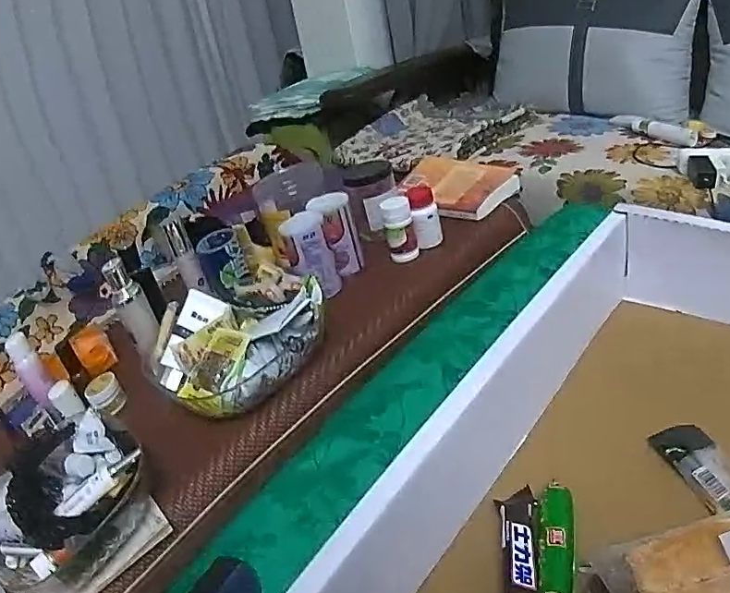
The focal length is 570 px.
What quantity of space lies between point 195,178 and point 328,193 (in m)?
0.537

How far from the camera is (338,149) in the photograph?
1.437m

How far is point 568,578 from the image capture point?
307 millimetres

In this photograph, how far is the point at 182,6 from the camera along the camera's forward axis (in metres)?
2.630

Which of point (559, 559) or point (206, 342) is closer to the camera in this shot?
point (559, 559)

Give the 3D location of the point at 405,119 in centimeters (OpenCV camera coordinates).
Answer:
(9.3, -49.0, 152.4)

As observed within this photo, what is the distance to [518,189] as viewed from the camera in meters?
1.134

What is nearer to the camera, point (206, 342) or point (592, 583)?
point (592, 583)

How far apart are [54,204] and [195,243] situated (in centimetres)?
183.3

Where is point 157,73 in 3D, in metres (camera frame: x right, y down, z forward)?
(-1.101, -1.156, 2.641)

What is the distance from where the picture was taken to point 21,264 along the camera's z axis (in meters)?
2.275

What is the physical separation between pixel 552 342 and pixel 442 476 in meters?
0.160

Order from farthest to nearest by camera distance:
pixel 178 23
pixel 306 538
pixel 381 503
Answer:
1. pixel 178 23
2. pixel 306 538
3. pixel 381 503

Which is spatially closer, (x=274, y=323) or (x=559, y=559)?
(x=559, y=559)

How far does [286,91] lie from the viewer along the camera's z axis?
176.8cm

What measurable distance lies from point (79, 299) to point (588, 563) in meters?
1.078

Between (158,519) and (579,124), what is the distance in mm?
1272

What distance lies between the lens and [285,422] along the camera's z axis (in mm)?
666

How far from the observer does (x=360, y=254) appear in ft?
3.010

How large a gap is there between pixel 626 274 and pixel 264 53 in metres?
2.993

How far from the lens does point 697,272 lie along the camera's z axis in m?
0.486

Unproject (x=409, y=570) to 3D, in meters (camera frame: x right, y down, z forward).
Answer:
(0.024, 0.173, 0.333)

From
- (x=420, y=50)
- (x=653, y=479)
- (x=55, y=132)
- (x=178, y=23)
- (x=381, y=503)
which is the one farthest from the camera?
(x=178, y=23)
